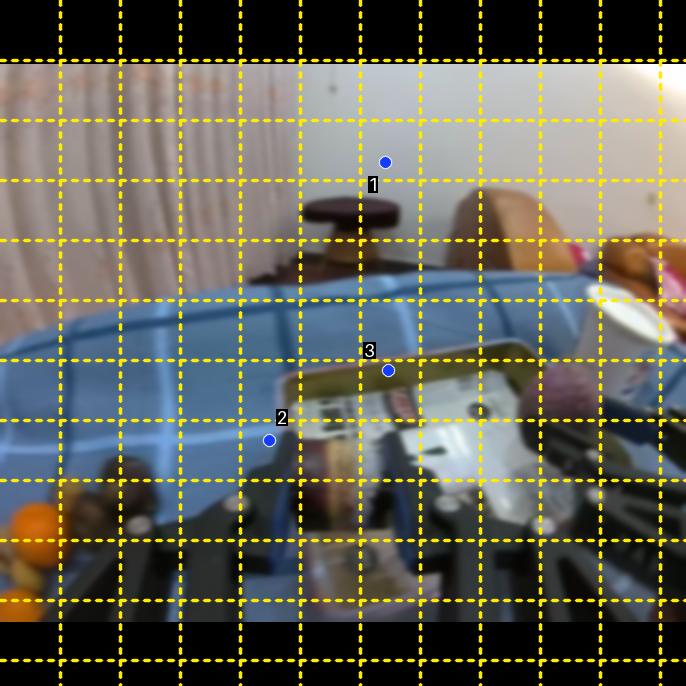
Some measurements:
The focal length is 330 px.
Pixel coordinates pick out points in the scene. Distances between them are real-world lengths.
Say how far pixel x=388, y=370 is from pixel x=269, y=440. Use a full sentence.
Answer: Pixel x=269, y=440 lies at a distance from pixel x=388, y=370 of about 0.098 m.
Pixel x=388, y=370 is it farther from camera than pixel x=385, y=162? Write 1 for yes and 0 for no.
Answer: 0
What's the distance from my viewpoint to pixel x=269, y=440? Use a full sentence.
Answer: Along the camera's viewing axis, pixel x=269, y=440 is 0.220 m out.
